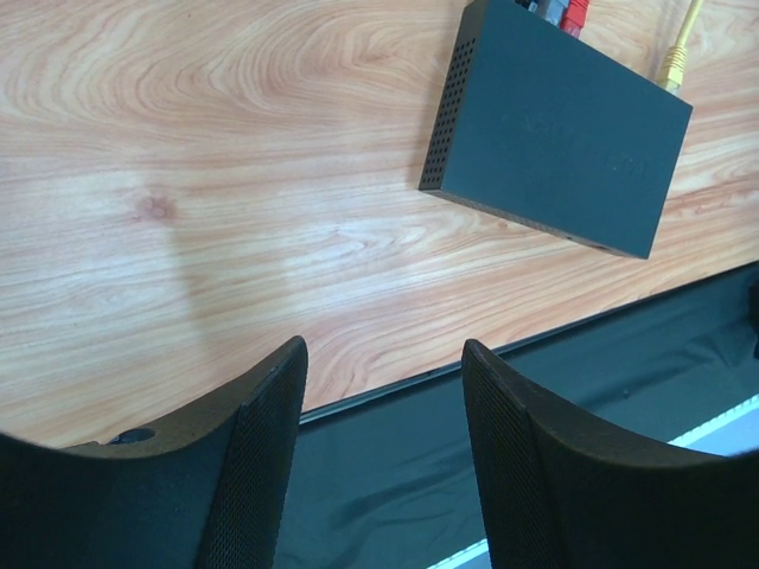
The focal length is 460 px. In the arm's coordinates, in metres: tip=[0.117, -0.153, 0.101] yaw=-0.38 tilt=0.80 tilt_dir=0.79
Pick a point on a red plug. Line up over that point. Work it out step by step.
Red plug: at (573, 23)
Going straight down, the gripper lands at: (314, 302)
Offset right in the picture ≈ 0.140 m
Offset up in the picture ≈ 0.149 m
Picture right, in the arm's axes = (cos(yaw), sin(yaw)) = (cos(-0.38), sin(-0.38)) = (0.929, -0.371)
Picture up, in the arm's axes = (-sin(yaw), cos(yaw)) = (0.371, 0.929)
Move = offset right × picture right + offset up × picture up = 0.140 × (0.929, -0.371) + 0.149 × (0.371, 0.929) = (0.185, 0.086) m
Target = tip + move = (0.117, -0.153) + (0.185, 0.086) = (0.302, -0.067) m
Length of the move = √(0.185² + 0.086²) = 0.204 m
Lined up already (within 0.02 m)? 0.204 ≥ 0.02, so no
